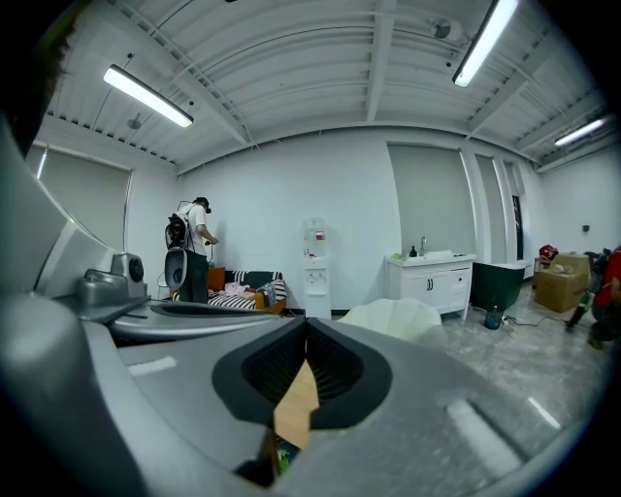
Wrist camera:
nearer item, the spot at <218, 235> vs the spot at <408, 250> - the spot at <408, 250>
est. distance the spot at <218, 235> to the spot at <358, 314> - 2.3 m
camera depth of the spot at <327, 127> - 1.7 m
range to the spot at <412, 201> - 1.7 m
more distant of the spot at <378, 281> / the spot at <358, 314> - the spot at <378, 281>
